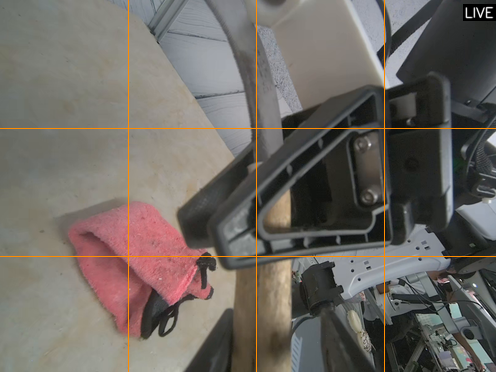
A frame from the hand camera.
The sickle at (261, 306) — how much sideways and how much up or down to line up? left by 4 millimetres and up by 23 millimetres
